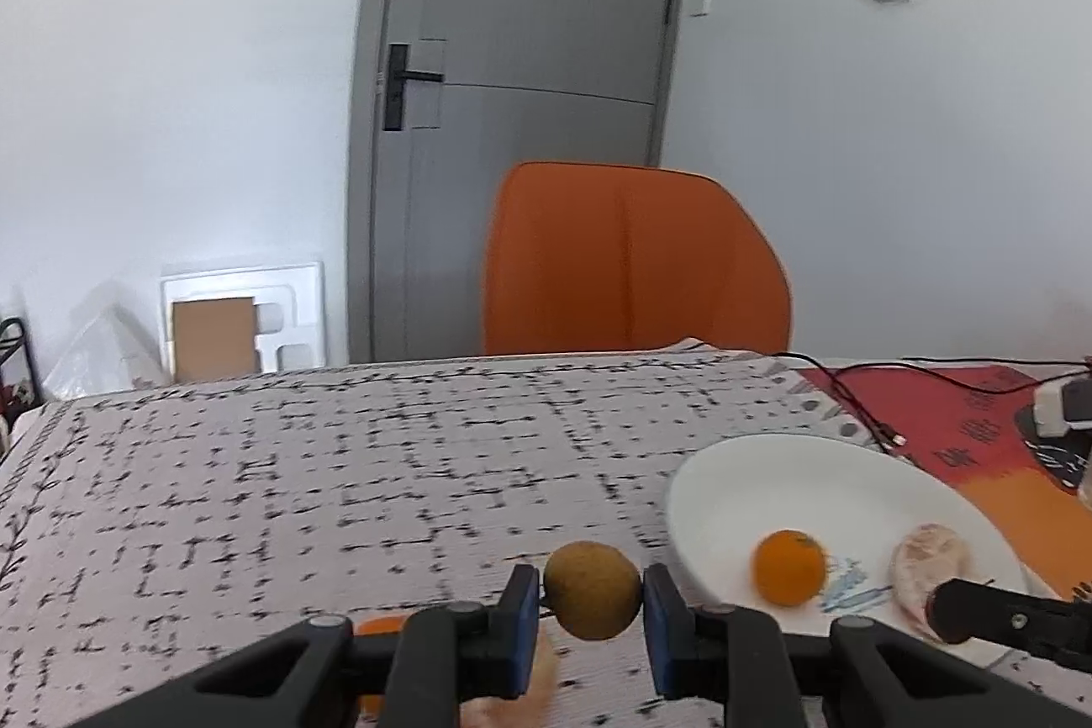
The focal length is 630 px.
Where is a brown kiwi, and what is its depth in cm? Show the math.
Location: (593, 590)
Endpoints: (593, 542), (593, 640)
Apparent size = 640 − 542 = 98 px
Real size ≈ 2.3 cm
Depth = focal length × real size / apparent size = 630 × 2.3 / 98 = 14.8 cm
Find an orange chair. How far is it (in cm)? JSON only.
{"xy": [635, 262], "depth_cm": 84.4}
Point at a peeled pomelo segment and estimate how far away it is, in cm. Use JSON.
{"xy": [925, 571], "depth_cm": 29.6}
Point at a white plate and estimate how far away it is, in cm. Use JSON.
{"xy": [769, 485], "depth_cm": 36.2}
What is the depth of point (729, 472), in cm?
35.4
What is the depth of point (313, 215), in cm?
144.5
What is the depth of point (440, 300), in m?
1.677
